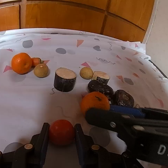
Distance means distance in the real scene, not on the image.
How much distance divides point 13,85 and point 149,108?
0.695ft

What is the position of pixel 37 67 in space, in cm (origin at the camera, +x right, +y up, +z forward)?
(-7.9, 3.1, 17.2)

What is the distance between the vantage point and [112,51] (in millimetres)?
401

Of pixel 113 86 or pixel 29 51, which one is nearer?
pixel 113 86

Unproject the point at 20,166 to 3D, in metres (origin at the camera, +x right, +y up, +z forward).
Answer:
(-0.036, -0.050, 0.042)

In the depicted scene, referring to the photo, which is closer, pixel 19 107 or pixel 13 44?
pixel 19 107

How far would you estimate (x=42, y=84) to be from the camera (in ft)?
0.560

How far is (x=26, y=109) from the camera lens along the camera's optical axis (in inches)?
4.80

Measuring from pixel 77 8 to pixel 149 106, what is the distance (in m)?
0.451

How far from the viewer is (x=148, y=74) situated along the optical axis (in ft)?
1.213

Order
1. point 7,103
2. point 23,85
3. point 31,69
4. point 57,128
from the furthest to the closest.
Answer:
point 31,69 → point 23,85 → point 7,103 → point 57,128

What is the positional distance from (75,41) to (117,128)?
30.1 cm

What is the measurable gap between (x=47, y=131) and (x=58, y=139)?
0.041 feet

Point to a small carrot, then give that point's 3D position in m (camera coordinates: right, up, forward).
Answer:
[36, 61], at (-0.092, 0.048, 0.196)

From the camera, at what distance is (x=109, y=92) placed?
16.2 cm

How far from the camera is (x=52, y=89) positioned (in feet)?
0.545

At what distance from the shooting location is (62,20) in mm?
400

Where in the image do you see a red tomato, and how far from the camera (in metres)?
(61, 134), 0.091 metres

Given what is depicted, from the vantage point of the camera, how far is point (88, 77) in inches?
8.34
